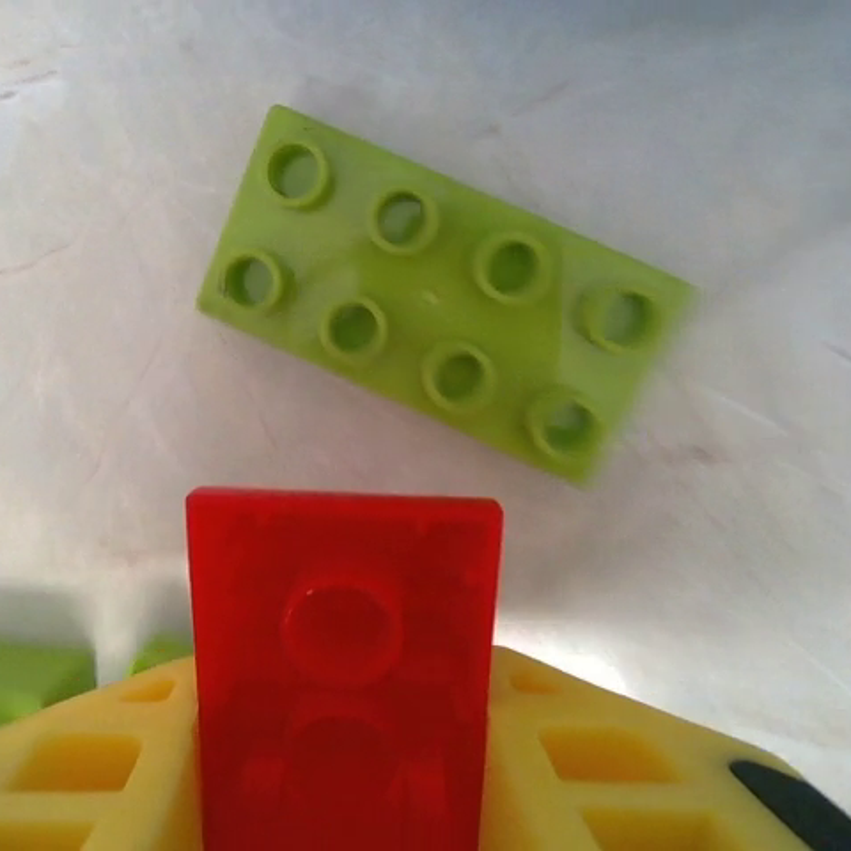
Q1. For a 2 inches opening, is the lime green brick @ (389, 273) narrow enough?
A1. Yes.

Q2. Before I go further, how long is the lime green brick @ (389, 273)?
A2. Approx. 2.4 inches.

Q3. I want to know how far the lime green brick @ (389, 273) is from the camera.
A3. Approx. 3.9 inches.

